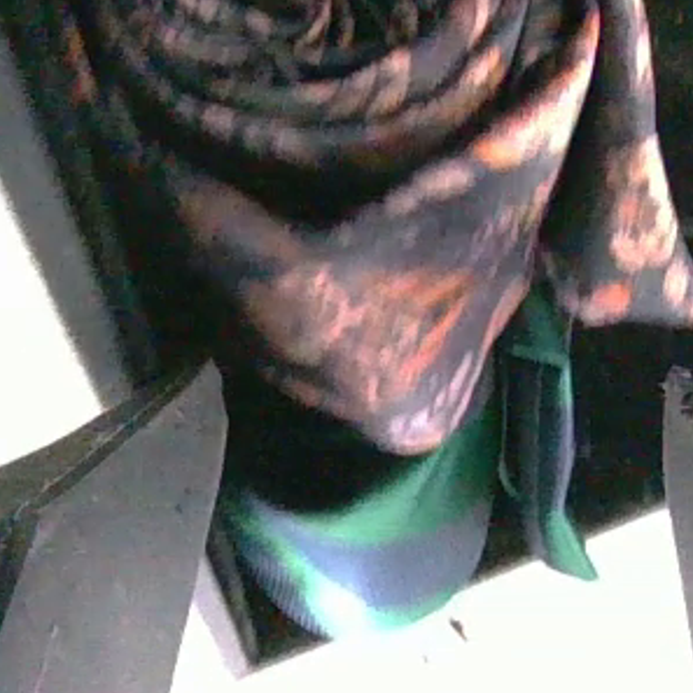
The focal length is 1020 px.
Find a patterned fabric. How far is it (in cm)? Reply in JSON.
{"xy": [348, 71], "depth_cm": 11.8}
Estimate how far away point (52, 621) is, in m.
0.09
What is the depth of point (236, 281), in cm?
12.0
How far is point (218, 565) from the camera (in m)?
0.19
